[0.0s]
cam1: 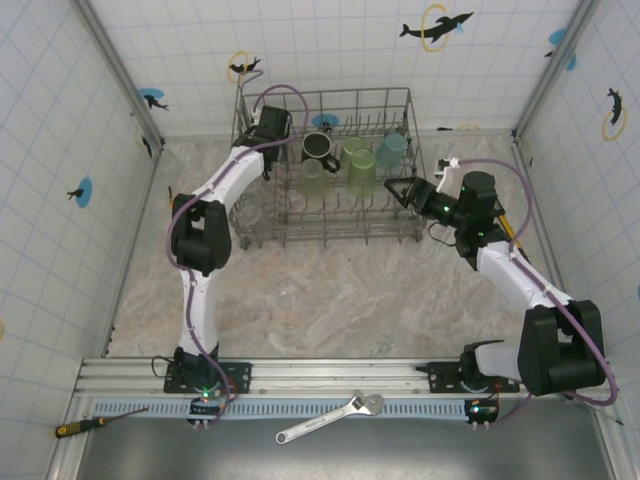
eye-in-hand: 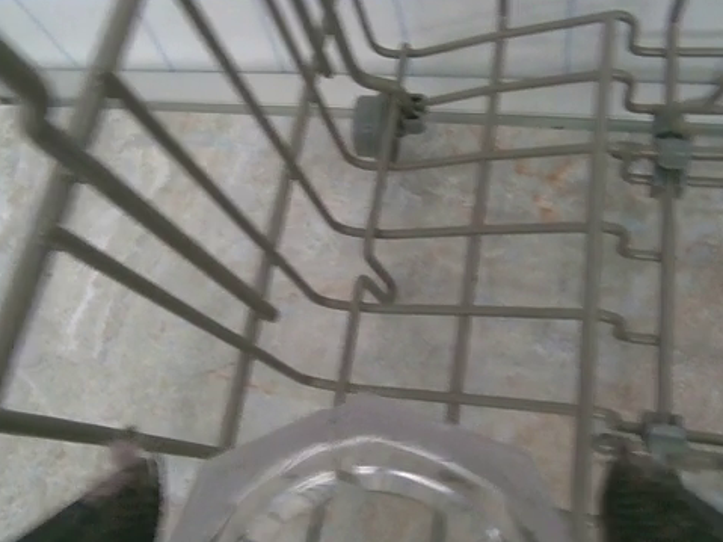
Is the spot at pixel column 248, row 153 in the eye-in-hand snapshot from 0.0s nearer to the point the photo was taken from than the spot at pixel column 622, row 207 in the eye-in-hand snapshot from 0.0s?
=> No
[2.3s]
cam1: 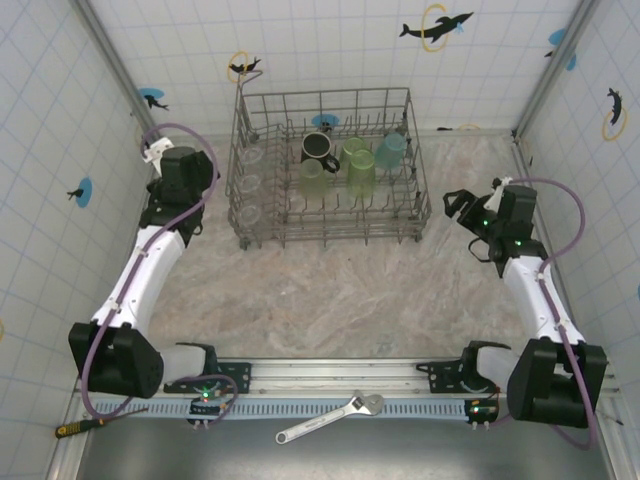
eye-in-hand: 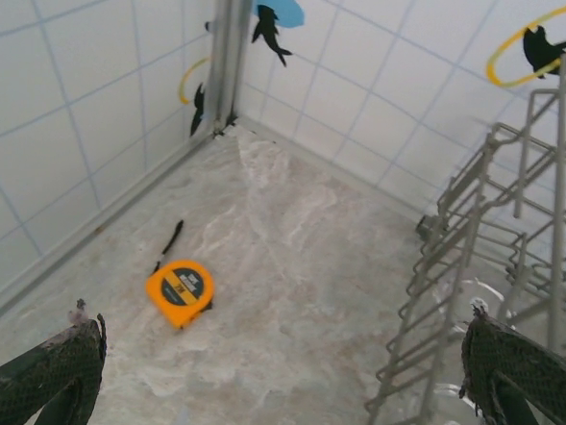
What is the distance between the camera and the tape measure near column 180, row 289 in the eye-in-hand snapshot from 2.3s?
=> 361 millimetres
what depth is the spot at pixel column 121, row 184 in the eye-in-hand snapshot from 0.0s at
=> 106 millimetres
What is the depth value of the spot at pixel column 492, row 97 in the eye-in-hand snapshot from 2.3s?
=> 403 millimetres
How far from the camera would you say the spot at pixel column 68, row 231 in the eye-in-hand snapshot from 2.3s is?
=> 435 millimetres
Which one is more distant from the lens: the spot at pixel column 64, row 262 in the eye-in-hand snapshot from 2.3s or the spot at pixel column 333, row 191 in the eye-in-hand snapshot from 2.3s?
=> The spot at pixel column 333, row 191 in the eye-in-hand snapshot from 2.3s
